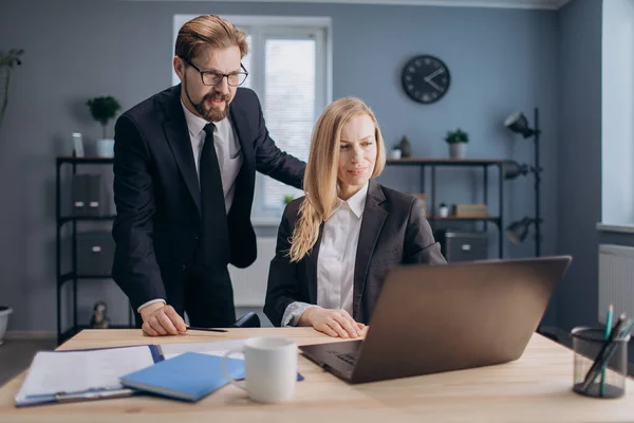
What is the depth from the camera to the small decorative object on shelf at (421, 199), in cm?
400.8
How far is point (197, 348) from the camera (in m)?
1.09
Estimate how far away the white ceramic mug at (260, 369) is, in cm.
80.0
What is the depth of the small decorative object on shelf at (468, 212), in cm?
405.5
